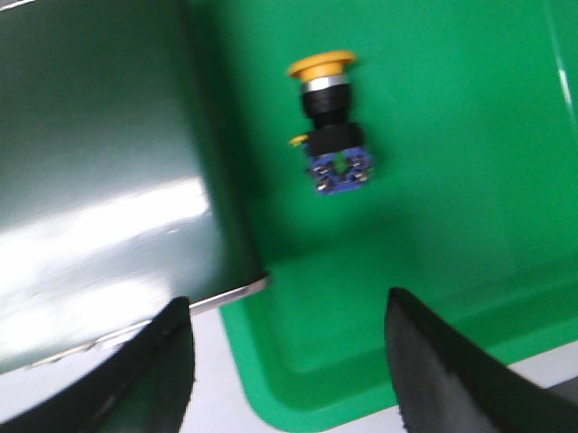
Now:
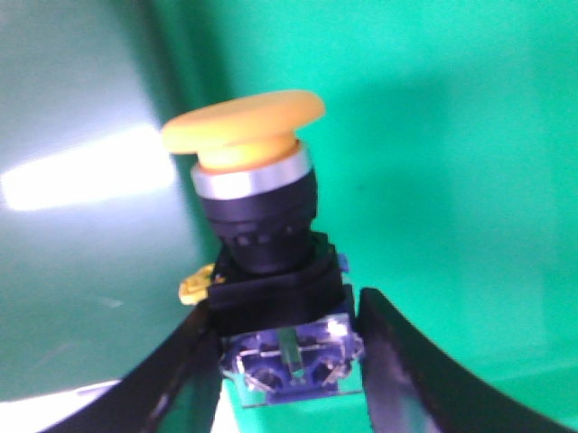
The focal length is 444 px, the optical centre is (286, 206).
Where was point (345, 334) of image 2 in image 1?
moved
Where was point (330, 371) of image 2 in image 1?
moved
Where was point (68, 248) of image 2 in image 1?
[94, 198]
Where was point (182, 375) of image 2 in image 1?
on the gripper
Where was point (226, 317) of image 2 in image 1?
on the gripper
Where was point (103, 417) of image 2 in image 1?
on the gripper
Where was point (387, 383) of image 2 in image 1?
on the gripper
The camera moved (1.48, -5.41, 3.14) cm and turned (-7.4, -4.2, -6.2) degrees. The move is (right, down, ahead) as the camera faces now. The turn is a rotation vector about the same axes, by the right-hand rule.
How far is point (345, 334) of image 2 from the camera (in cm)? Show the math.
Match in image 1: it moved, so can't triangulate
Estimated depth ~ 9.0 cm
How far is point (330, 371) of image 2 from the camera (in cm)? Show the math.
Match in image 1: it moved, so can't triangulate
Estimated depth ~ 10.5 cm
